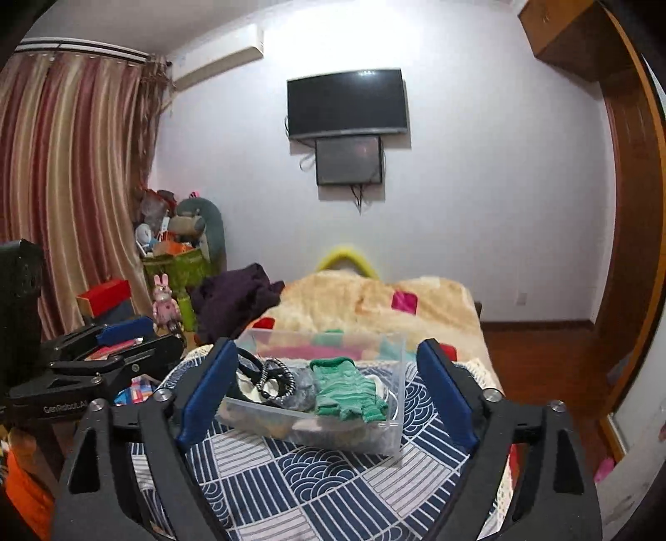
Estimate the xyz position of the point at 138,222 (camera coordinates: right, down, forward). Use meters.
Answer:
(-1.542, -0.448, 1.679)

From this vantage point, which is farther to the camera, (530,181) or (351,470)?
(530,181)

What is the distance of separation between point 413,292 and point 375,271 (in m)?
0.827

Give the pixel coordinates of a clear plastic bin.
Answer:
[391,432]

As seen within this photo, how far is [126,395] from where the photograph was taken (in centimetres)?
50.8

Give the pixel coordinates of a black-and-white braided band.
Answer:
[274,378]

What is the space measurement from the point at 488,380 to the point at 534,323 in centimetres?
173.6

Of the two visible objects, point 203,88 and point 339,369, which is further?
point 203,88

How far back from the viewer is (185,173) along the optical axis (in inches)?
68.74

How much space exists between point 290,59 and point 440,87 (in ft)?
3.341

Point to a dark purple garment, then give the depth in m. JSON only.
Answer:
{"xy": [237, 295], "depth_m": 0.819}

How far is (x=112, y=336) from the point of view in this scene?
0.530ft

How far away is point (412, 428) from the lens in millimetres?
263

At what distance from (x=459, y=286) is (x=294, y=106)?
1387 millimetres

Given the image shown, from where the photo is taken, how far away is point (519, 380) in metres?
1.060

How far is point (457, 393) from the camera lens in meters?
0.077

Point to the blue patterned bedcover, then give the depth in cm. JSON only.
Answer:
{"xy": [324, 486], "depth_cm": 20.6}

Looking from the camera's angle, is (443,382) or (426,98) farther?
(426,98)

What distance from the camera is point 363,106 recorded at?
1262mm

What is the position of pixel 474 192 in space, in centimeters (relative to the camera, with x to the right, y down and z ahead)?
(90.3, -51.1, 132.1)

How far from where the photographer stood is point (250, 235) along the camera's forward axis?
1.779 meters
